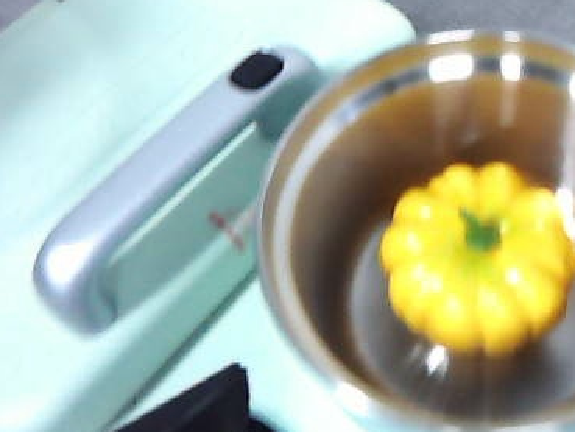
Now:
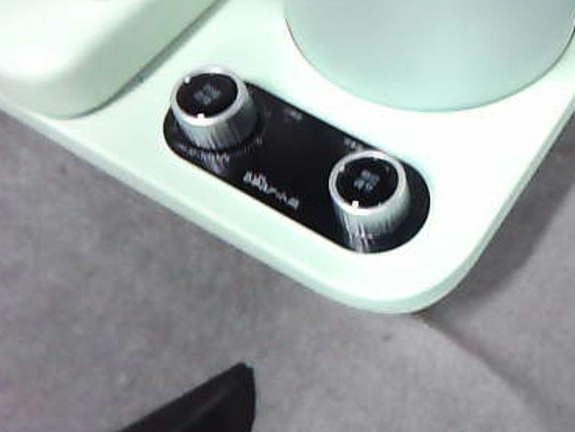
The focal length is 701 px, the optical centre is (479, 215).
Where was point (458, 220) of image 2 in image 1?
out of view
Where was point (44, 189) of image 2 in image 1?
out of view
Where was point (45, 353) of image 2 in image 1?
out of view
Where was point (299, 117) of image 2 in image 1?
out of view
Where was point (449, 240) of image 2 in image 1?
out of view
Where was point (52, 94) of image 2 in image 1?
out of view
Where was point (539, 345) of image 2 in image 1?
out of view
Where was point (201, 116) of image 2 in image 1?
out of view
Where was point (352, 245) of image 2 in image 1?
out of view
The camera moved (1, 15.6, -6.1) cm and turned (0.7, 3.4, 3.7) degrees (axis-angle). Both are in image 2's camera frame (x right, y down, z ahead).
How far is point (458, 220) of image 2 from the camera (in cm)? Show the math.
Same point in image 1: out of view, so can't triangulate
Estimated depth ≈ 31.2 cm
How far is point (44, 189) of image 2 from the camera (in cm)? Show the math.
Same point in image 1: out of view, so can't triangulate
Estimated depth ≈ 37.3 cm
